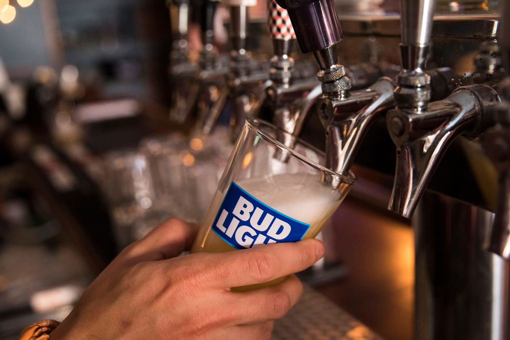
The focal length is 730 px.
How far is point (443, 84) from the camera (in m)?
0.573
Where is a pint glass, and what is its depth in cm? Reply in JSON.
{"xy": [270, 193], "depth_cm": 54.4}
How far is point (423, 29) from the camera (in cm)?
44.4
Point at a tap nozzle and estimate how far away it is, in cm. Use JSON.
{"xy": [434, 138], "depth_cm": 47.0}
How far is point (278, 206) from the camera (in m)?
0.531
